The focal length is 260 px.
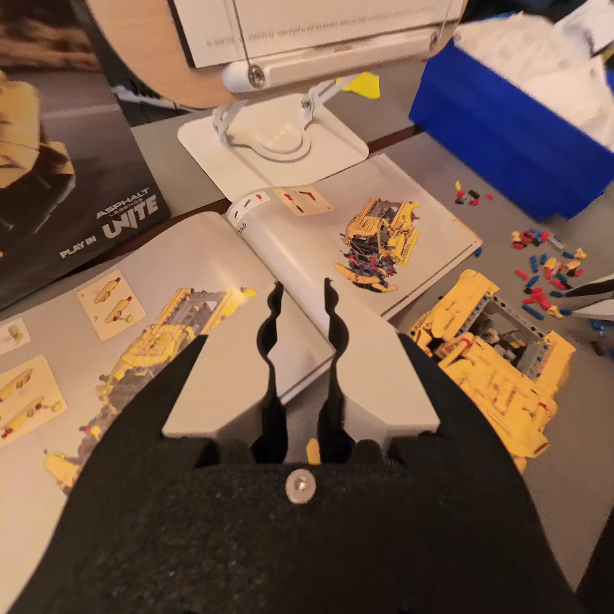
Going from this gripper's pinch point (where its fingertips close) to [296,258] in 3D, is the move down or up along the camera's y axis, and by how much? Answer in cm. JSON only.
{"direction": "up", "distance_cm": 3.2}

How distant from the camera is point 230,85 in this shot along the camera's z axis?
7.12 inches

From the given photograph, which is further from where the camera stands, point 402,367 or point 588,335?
point 588,335

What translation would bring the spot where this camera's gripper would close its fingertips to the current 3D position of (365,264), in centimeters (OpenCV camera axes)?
(6.2, -3.1, 12.2)

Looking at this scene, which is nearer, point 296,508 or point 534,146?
point 296,508

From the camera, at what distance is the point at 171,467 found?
2.20 inches

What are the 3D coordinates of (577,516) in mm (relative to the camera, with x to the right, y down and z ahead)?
(227, 176, 217)

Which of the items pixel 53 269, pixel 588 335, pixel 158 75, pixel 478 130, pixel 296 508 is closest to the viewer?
pixel 296 508

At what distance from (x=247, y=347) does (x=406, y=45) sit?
0.962ft

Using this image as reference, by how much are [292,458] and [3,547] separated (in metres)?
0.184

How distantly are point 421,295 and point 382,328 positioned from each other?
21.5 centimetres

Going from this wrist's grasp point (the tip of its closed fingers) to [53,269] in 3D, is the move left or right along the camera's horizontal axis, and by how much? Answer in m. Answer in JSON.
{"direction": "left", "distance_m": 0.218}

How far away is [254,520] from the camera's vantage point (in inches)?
1.78

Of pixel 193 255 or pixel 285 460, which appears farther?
pixel 193 255

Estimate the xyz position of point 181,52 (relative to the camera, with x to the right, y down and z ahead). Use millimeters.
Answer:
(-78, -159, 161)

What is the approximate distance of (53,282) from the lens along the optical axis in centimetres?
23.2

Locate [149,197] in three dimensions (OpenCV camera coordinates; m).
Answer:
(-0.149, -0.104, 0.245)

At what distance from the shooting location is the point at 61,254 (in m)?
0.219

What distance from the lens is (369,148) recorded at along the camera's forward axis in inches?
15.00

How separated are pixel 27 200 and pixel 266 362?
0.740 feet

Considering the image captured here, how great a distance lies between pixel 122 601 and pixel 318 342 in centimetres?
19.0

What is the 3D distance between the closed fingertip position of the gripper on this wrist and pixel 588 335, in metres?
0.359

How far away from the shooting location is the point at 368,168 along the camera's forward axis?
1.179 feet

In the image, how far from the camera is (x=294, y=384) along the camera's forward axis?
0.205 meters

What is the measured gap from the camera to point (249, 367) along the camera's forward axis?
0.265 feet

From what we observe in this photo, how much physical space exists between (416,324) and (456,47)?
0.362 m

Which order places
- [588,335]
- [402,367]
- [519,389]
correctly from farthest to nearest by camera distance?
[588,335], [519,389], [402,367]
